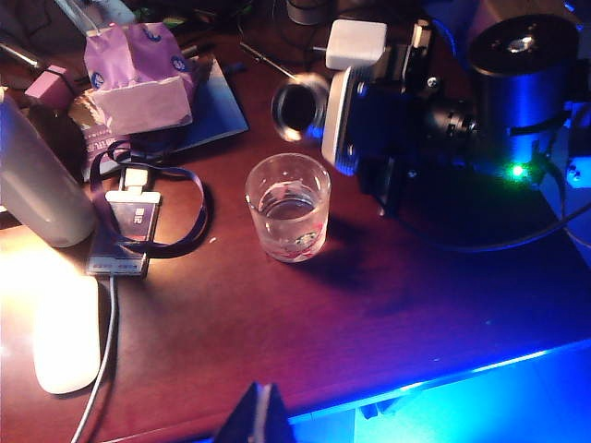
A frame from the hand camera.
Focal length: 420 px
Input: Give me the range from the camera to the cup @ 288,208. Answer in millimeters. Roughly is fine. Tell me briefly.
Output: About 445 millimeters.
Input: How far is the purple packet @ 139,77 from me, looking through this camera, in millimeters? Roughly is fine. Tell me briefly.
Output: Maybe 460 millimeters.
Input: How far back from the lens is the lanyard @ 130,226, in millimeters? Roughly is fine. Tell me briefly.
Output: Close to 464 millimeters.
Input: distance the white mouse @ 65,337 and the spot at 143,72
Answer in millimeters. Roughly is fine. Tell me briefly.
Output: I'd say 287 millimeters.
